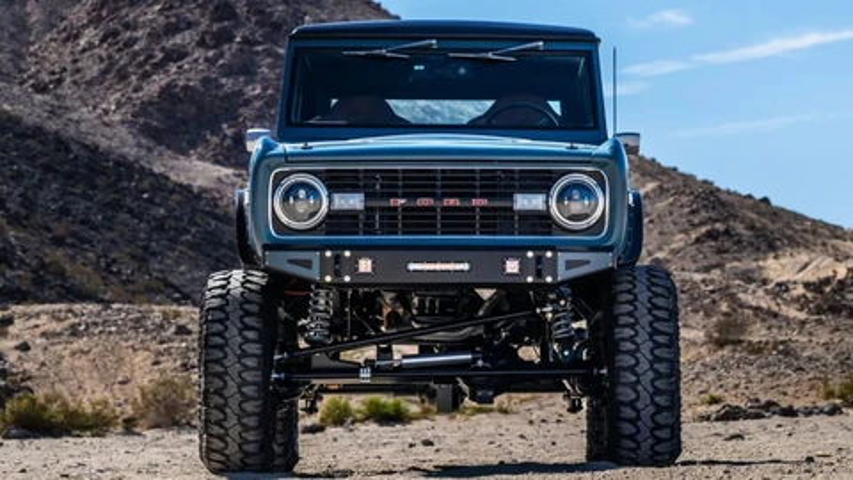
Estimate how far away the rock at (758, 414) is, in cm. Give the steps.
Endpoints: (744, 417), (768, 417)
Physical span: about 26.3 cm
Span in pixels = 768 - 744 = 24 px
Focal length: about 1950 px
Depth = focal length * physical span / span in pixels = 1950 * 26.3 / 24 = 2136.9 cm
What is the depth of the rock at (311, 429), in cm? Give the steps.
Endpoints: (300, 428), (325, 428)
Physical span: about 28.1 cm
Span in pixels = 325 - 300 = 25 px
Depth = focal length * physical span / span in pixels = 1950 * 28.1 / 25 = 2191.8 cm
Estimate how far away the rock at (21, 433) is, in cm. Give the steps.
Endpoints: (0, 434), (38, 434)
Physical span: about 41.5 cm
Span in pixels = 38 - 0 = 38 px
Depth = focal length * physical span / span in pixels = 1950 * 41.5 / 38 = 2129.6 cm
